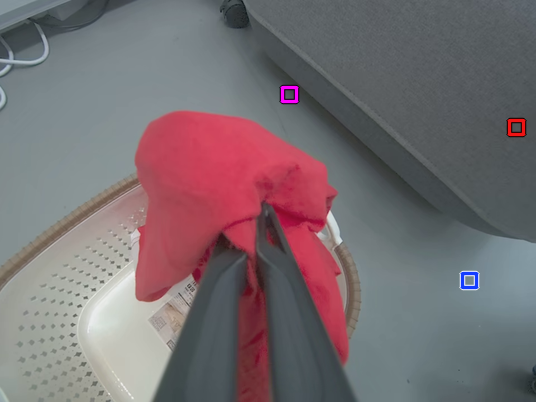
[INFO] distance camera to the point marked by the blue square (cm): 42.5
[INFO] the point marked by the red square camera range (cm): 24.5
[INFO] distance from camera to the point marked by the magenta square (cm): 51.0
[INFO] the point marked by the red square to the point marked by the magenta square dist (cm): 35.2
